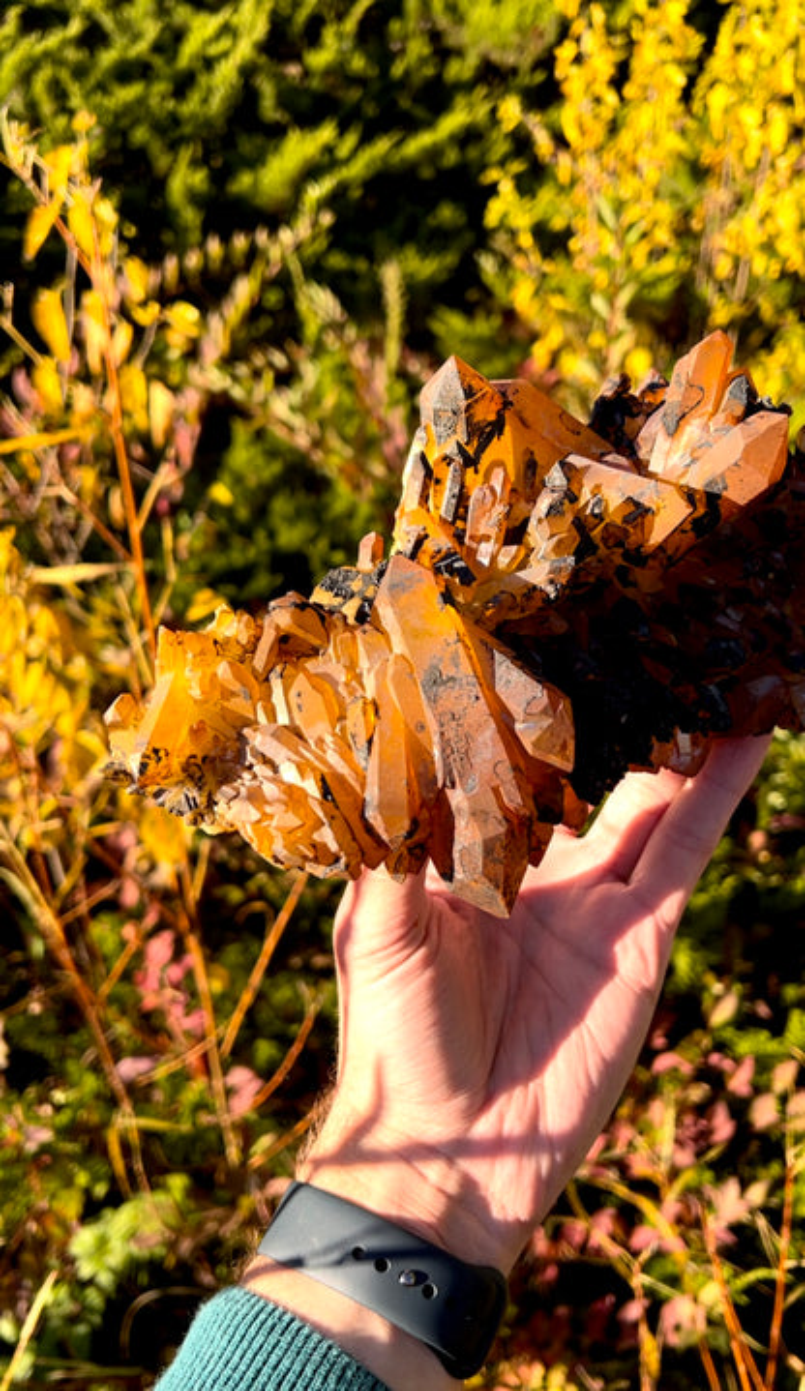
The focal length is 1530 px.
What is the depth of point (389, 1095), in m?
0.465
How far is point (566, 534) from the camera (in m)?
0.374
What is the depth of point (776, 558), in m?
0.415
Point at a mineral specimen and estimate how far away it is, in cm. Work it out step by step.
Location: (502, 635)
Edges: (182, 815), (798, 467)
Size in the image = sqrt((798 - 182)**2 + (815 - 467)**2) = 708 px
Real size ~ 17.6 cm
Depth = focal length * real size / size in the image = 1530 * 17.6 / 708 = 38.0 cm
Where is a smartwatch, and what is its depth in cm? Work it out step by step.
Location: (391, 1273)
Edges: (277, 1208), (494, 1333)
Size in the image = sqrt((494 - 277)**2 + (1333 - 1208)**2) = 250 px
Real size ~ 7.2 cm
Depth = focal length * real size / size in the image = 1530 * 7.2 / 250 = 44.1 cm
